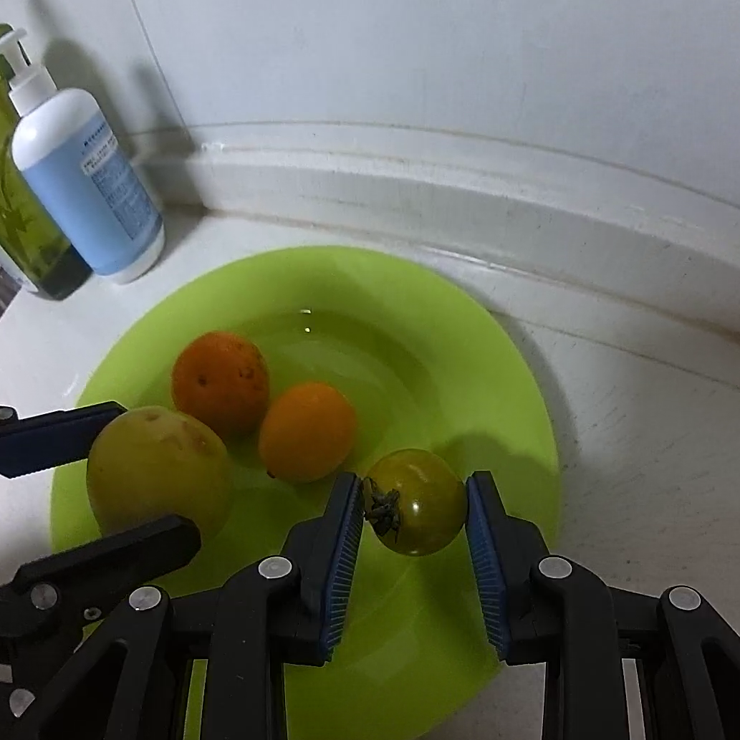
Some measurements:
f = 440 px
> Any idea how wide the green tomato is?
1.0 in
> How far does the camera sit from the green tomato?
4.2 in
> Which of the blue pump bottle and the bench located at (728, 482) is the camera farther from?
the blue pump bottle
